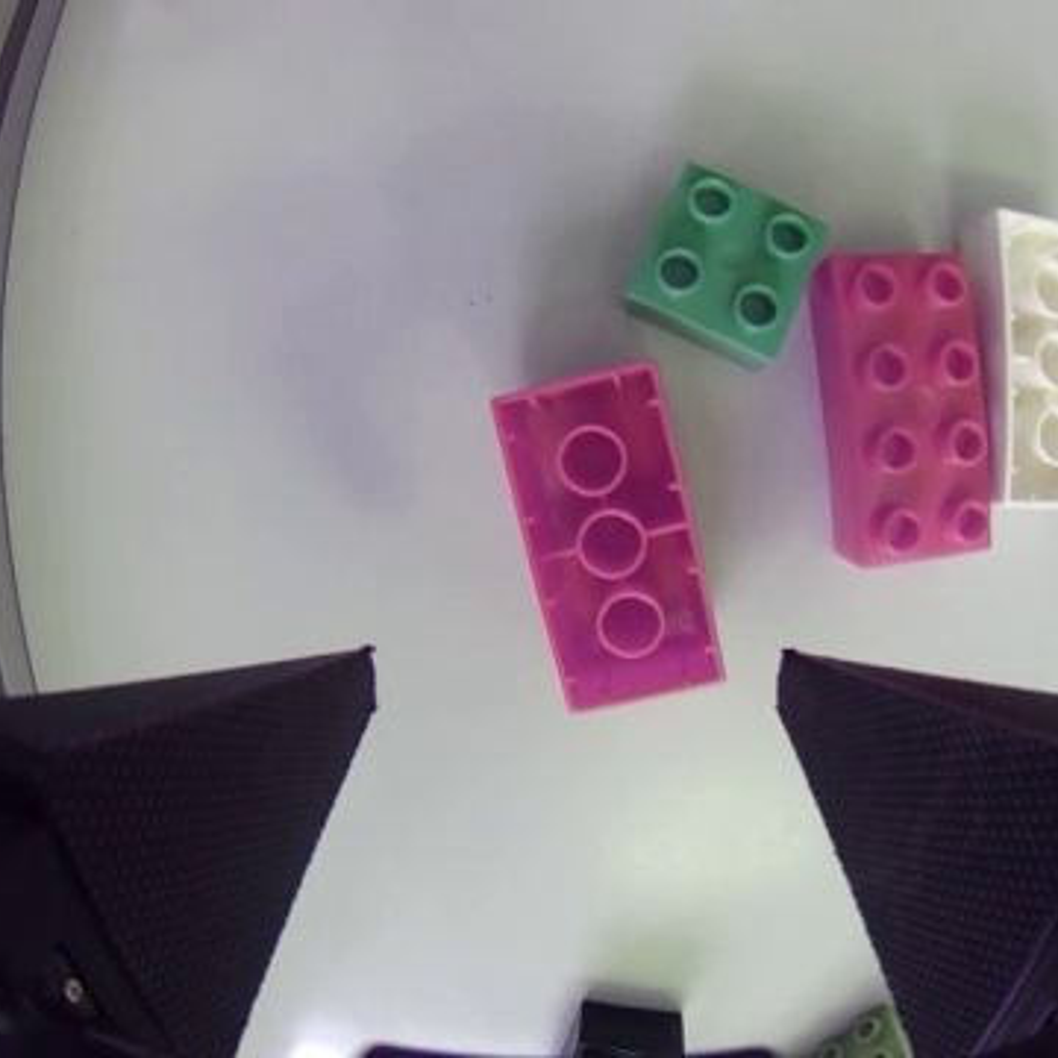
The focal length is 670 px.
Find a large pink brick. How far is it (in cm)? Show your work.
Pixel: (595, 480)
Edges: (573, 381), (645, 696)
Size in pixels = √((645 − 573)² + (696 − 381)²) = 323 px
Actual size ≈ 6.2 cm
Distance from the camera = focal length × actual size / size in pixels = 670 × 6.2 / 323 = 12.9 cm
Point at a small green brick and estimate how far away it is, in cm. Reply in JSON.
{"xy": [733, 254], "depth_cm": 12.0}
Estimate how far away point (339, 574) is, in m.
0.15
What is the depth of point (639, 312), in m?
0.13
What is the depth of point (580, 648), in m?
0.13
